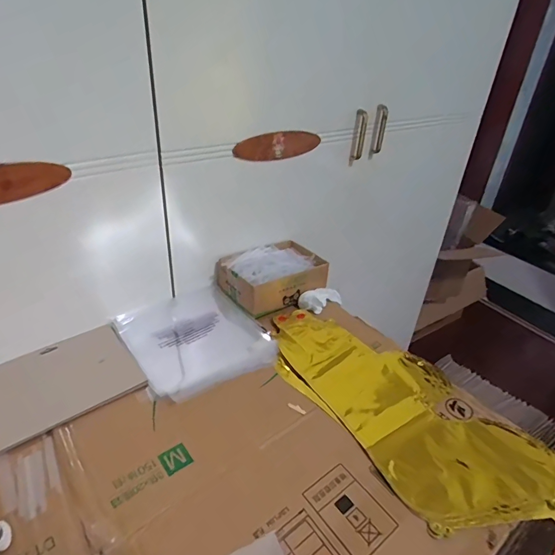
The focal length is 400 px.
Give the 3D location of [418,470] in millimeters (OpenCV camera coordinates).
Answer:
(177, 243, 503)

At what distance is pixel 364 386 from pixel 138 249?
447 millimetres

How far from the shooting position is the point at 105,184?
62.4 cm

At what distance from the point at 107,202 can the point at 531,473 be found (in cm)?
72.5

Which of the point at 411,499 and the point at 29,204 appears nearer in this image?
the point at 411,499

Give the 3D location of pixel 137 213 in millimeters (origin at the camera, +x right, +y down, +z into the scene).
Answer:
(-237, -109, 664)

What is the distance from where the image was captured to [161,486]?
0.463m

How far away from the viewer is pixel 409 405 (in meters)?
0.588

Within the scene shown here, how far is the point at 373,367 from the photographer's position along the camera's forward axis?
644mm

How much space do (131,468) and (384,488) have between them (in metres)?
0.306

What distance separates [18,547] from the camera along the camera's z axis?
0.400 meters

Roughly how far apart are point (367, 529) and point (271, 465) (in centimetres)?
12.6

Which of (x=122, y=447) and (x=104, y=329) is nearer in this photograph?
(x=122, y=447)

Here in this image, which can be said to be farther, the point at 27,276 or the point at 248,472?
the point at 27,276

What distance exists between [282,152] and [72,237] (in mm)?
406

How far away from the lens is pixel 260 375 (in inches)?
24.25

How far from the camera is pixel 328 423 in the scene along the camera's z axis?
55.1 centimetres

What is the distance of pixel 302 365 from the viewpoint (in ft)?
2.106

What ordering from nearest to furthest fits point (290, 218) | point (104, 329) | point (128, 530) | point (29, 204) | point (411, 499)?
point (128, 530)
point (411, 499)
point (29, 204)
point (104, 329)
point (290, 218)

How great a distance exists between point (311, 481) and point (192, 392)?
202 millimetres

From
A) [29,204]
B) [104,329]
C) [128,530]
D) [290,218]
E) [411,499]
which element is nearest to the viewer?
[128,530]

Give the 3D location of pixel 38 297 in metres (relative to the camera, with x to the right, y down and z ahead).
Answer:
(-0.397, 0.033, 0.650)

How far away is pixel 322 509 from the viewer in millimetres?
455
